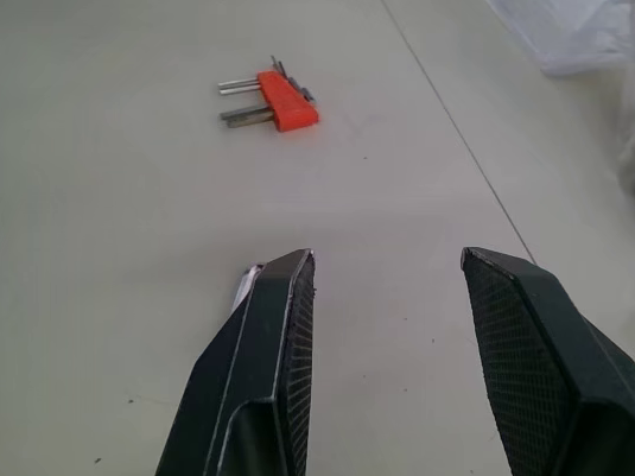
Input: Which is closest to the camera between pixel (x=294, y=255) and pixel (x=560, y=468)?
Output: pixel (x=560, y=468)
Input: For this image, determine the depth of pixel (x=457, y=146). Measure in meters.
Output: 0.369
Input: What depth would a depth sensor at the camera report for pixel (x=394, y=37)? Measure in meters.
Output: 0.423
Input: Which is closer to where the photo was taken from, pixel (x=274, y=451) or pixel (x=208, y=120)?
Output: pixel (x=274, y=451)
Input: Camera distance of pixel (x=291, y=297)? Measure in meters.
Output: 0.075
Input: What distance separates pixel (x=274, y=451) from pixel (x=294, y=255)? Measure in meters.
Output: 0.041
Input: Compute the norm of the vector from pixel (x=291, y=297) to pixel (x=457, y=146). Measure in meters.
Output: 0.326
